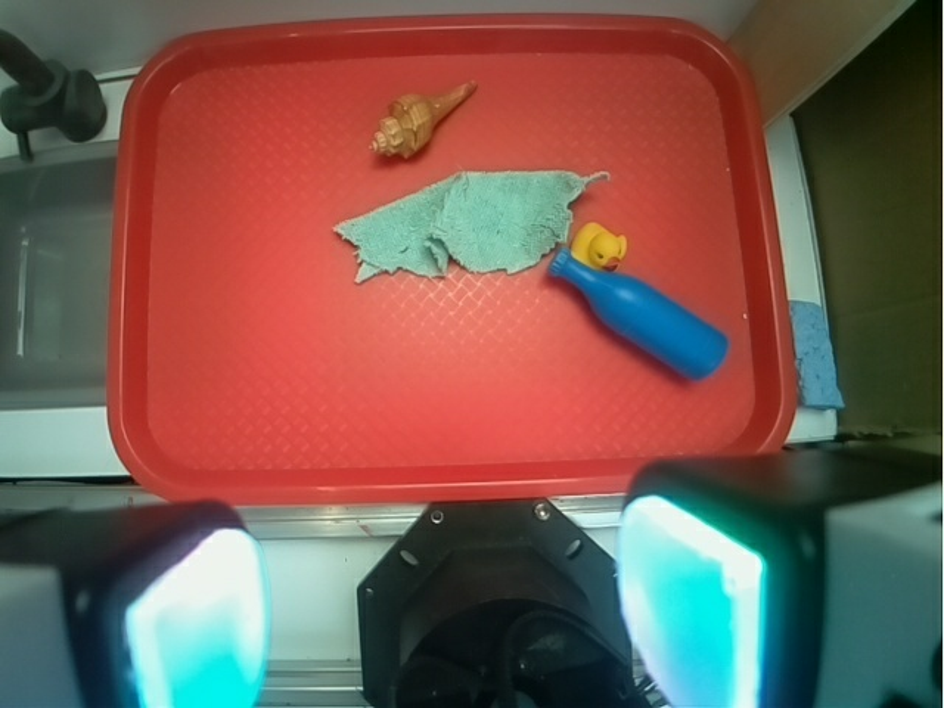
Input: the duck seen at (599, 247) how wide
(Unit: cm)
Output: 3.2 cm
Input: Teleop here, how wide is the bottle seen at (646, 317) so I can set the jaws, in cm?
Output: 3.2 cm
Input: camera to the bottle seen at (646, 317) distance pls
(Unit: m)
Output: 0.277 m
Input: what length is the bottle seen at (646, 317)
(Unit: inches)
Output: 4.5 in
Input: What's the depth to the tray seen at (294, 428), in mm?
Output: 300 mm
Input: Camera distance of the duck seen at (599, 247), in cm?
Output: 29.4 cm
